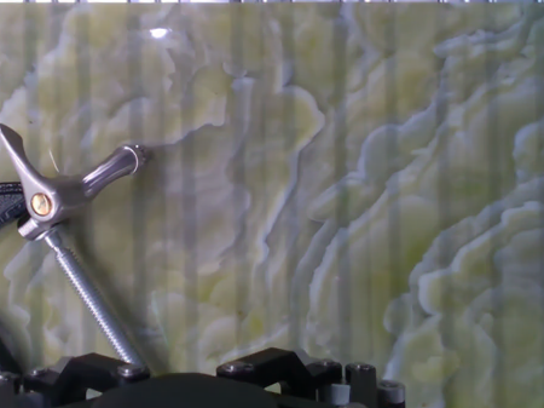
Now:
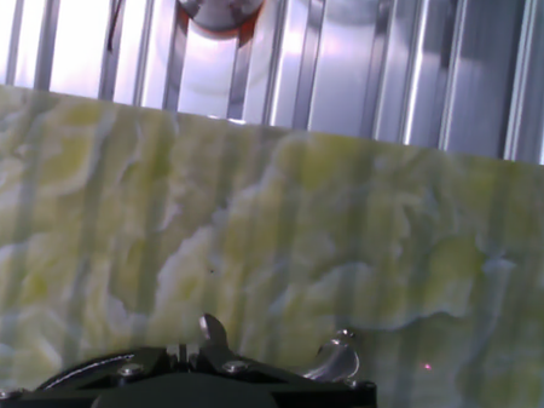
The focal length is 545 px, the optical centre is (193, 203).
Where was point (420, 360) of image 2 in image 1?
[197, 162]
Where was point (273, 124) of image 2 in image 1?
[61, 0]
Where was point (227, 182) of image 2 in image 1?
[32, 51]
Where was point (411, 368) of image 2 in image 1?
[192, 169]
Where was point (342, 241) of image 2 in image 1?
[127, 83]
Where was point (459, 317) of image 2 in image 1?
[221, 126]
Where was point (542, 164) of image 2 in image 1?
[264, 1]
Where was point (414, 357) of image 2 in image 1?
[193, 161]
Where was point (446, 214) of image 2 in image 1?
[199, 51]
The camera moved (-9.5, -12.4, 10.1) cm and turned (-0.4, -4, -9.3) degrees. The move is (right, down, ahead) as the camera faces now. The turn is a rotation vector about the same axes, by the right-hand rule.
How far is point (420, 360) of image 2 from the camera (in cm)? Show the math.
Match in image 1: (197, 162)
Lens distortion: small
Without the rotation = (197, 162) rotated by (0.4, 4, 9.3) degrees = (242, 162)
Shift in y = 162 - 360 = -198 px
Pixels from centre = 162 - 203 = -41 px
Depth = (focal length * move down - pixels from centre * move ahead) / shift = (545 * (-12.4) - (-41) * 10.1) / (-198) = (-6758 - (-414.1)) / (-198) = -6343.9 / (-198) = 32.0 cm
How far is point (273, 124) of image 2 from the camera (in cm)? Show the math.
Match in image 1: (61, 0)
Lens distortion: small
Without the rotation = (61, 0) rotated by (0.4, 4, 9.3) degrees = (135, -17)
Shift in y = -17 - 124 = -141 px
Pixels from centre = -17 - 203 = -220 px
Depth = (focal length * move down - pixels from centre * move ahead) / shift = (545 * (-12.4) - (-220) * 10.1) / (-141) = (-6758 - (-2222)) / (-141) = -4536 / (-141) = 32.2 cm
